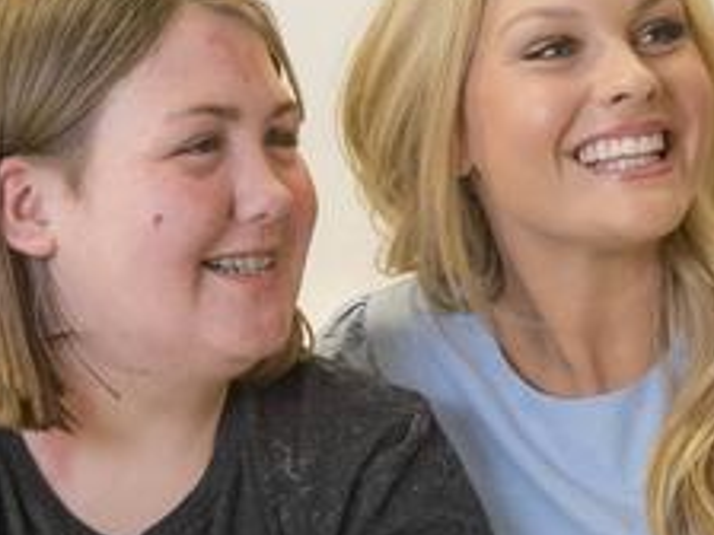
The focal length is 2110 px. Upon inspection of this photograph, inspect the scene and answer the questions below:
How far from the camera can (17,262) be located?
146cm

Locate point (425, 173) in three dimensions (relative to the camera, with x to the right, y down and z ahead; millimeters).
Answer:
(54, -74, 1656)

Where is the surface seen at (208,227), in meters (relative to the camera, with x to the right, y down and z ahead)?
(-0.10, -0.03, 1.40)

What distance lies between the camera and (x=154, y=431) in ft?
4.87

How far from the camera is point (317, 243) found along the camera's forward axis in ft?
7.47

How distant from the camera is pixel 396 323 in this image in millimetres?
1704

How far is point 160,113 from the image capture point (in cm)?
140

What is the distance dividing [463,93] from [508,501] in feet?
1.04

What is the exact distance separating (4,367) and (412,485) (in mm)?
290

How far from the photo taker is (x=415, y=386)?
165 centimetres

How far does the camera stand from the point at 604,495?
154 cm

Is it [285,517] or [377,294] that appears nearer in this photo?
[285,517]

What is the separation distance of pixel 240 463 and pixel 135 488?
74 millimetres

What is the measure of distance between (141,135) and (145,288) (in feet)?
0.33

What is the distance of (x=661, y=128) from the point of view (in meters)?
1.55

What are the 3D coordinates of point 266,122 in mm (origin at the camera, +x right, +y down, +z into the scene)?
(-62, -99, 1457)

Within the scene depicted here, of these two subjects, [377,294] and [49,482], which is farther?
[377,294]

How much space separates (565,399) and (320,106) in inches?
29.4

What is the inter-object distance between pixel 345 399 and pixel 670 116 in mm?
321

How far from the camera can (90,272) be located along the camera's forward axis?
4.66 ft

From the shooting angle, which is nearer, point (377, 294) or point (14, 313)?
point (14, 313)
